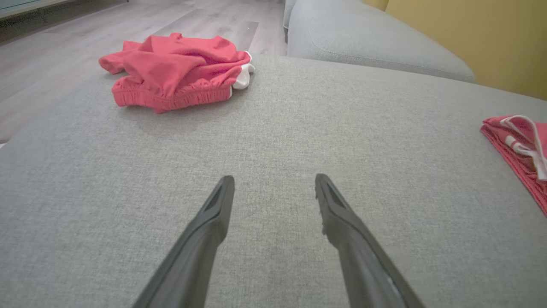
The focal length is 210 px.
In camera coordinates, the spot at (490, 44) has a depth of 24.9 inches.
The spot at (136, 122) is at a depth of 8.5 inches.
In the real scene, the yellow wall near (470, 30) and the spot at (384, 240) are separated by 39.4 inches, point to point.
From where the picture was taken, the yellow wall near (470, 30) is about 27.9 inches away.
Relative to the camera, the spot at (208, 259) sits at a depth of 2.8 inches.
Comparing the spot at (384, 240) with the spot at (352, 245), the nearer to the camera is the spot at (352, 245).
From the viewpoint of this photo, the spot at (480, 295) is 5.5 inches away.
